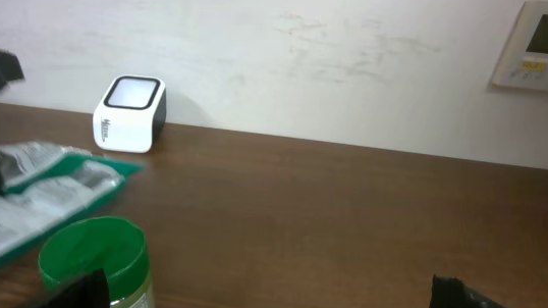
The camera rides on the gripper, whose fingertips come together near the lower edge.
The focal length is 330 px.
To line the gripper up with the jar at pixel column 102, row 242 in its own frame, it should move 11.0 cm left and 6.6 cm down.
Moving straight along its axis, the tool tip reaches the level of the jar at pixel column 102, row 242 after 11.4 cm.
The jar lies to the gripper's left.
